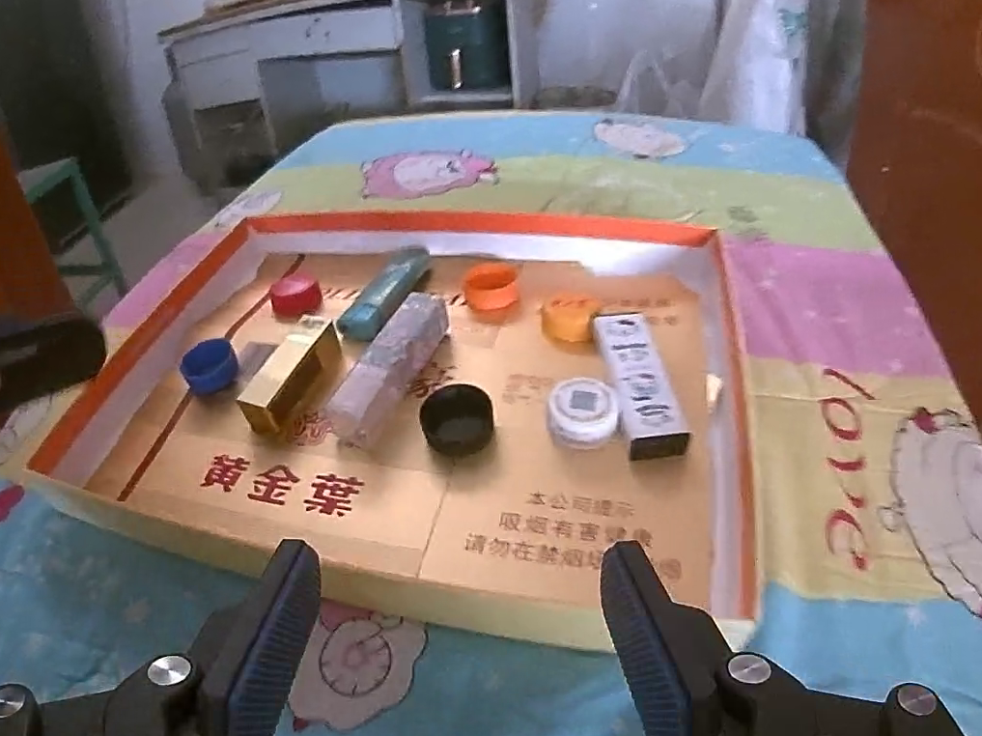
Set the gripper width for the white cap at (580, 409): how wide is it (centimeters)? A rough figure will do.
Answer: Approximately 3 cm.
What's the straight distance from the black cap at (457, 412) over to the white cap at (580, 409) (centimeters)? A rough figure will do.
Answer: About 5 cm apart.
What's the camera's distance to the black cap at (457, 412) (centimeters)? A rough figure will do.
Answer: About 25 cm.
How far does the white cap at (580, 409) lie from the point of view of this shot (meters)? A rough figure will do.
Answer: The camera is 0.23 m from the white cap at (580, 409).
